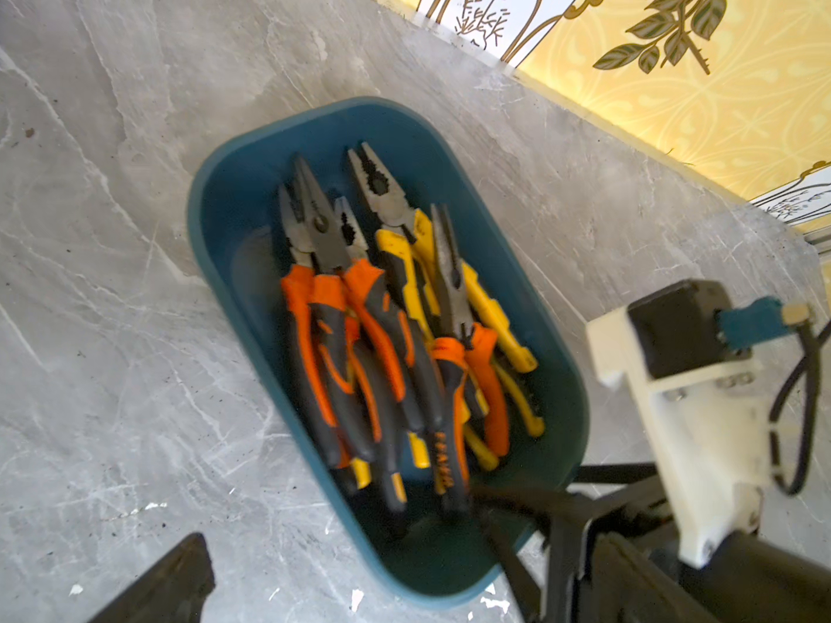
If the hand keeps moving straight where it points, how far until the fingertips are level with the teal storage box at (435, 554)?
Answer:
Approx. 7.4 centimeters
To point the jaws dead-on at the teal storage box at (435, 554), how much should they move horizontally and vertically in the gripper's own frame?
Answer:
Right 2.0 centimeters, down 10.4 centimeters
